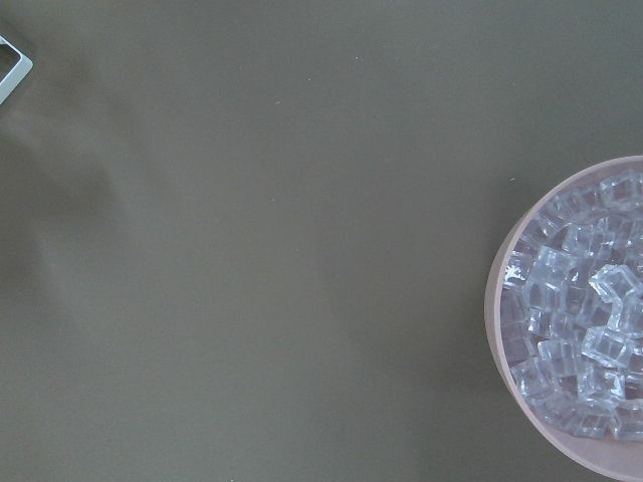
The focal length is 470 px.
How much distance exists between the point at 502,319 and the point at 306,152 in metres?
0.194

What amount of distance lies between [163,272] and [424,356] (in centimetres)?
21.6

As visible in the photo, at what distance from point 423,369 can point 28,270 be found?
1.052ft

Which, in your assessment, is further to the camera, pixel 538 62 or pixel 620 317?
pixel 538 62

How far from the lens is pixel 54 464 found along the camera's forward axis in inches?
14.13

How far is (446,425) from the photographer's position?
0.365 metres

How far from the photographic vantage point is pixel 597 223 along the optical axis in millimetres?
313

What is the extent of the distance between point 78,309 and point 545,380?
34.7cm

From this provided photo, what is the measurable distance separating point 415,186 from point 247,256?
0.146 metres

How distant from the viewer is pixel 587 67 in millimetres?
385

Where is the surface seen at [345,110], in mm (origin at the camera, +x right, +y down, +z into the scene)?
(19, -108, 380)

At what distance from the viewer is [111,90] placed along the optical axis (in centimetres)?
37.7

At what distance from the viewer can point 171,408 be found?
0.363m

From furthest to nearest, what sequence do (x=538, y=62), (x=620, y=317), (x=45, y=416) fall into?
1. (x=538, y=62)
2. (x=45, y=416)
3. (x=620, y=317)

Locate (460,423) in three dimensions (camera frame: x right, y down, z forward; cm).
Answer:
(10.9, 14.1, 36.6)

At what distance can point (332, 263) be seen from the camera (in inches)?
14.64

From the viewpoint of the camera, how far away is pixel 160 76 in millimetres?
379

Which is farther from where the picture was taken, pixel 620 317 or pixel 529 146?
pixel 529 146

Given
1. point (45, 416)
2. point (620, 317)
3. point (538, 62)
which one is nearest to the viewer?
point (620, 317)

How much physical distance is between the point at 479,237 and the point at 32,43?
396 mm

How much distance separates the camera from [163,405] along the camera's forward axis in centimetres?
36.3

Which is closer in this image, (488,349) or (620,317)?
(620,317)

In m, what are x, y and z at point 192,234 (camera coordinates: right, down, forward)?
(-0.103, -0.007, 0.372)
